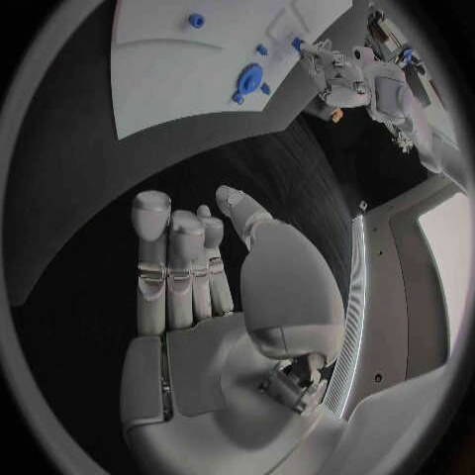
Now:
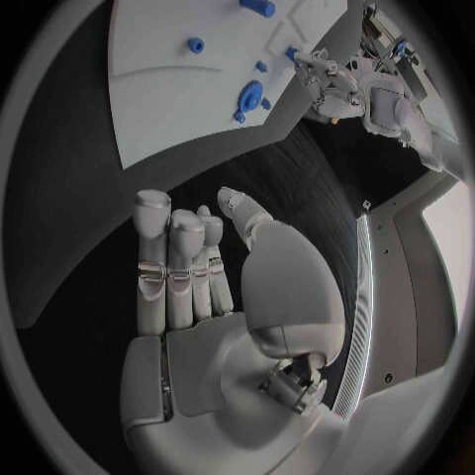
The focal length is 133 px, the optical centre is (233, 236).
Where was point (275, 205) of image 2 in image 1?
[272, 196]
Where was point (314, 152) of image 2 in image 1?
[313, 149]
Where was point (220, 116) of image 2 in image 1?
[218, 96]
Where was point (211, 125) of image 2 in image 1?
[209, 103]
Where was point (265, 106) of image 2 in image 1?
[265, 91]
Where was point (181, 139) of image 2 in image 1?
[178, 114]
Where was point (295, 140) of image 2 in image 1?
[294, 133]
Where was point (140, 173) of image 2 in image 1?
[135, 146]
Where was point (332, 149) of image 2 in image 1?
[331, 148]
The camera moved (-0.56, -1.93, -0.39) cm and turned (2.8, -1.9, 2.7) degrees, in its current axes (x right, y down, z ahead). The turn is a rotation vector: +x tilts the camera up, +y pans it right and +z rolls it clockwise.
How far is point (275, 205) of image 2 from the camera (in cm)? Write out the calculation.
In image 1: (272, 196)
Lens distortion: too large to triangulate
Estimated depth ≈ 99.9 cm
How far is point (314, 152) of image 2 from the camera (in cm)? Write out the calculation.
In image 1: (313, 149)
Lens distortion: too large to triangulate
Estimated depth ≈ 176.4 cm
